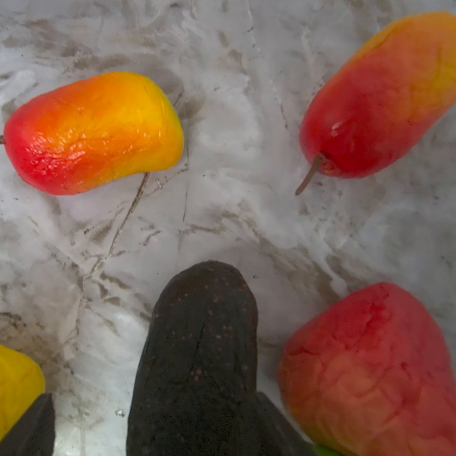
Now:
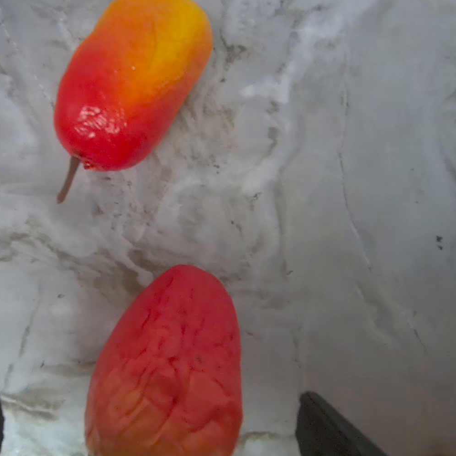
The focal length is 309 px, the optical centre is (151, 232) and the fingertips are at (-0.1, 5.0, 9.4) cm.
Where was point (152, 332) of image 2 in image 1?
[381, 333]
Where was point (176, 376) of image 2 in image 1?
[409, 381]
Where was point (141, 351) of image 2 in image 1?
[373, 347]
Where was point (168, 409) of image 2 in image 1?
[398, 407]
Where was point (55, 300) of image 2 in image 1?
[250, 279]
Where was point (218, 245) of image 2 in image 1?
[422, 276]
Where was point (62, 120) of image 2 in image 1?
[316, 124]
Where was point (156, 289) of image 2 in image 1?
[372, 297]
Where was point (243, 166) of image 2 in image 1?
out of view
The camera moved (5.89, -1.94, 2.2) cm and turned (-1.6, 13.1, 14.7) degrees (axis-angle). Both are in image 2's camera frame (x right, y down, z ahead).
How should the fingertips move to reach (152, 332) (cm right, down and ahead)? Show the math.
Match in image 1: (381, 333)
Lens distortion: small
With the camera's turn undone = (381, 333) rotated by (1.6, -13.1, -14.7) degrees = (299, 266)
Parallax in x = 299 - 152 = 147 px
Pixels from centre = 299 - 151 = 148 px
Depth = (focal length × move right - pixels from centre × move ahead) / parallax = (309 × 5.89 - 148 × 2.2) / 147 = (1820.01 - 325.6) / 147 = 1494.41 / 147 = 10.2 cm
Right of the camera ≈ 0.0 cm
Down from the camera ≈ 3.1 cm
Offset = (right, down, depth) - fingertips = (0.0, 3.1, 10.2) - (-0.1, 5.0, 9.4) = (0.1, -1.9, 0.8) cm
Between the fingers? maybe
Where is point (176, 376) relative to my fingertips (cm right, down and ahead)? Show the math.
Match in image 1: (409, 381)
Lens distortion: small
With the camera's turn undone = (409, 381) rotated by (1.6, -13.1, -14.7) degrees = (328, 299)
Parallax in x = 328 - 176 = 152 px
Pixels from centre = 328 - 151 = 177 px
Depth = (focal length × move right - pixels from centre × move ahead) / parallax = (309 × 5.89 - 177 × 2.2) / 152 = (1820.01 - 389.4) / 152 = 1430.61 / 152 = 9.4 cm
Right of the camera ≈ 0.8 cm
Down from the camera ≈ 4.1 cm
Offset = (right, down, depth) - fingertips = (0.8, 4.1, 9.4) - (-0.1, 5.0, 9.4) = (0.9, -0.9, 0.0) cm
Between the fingers? yes
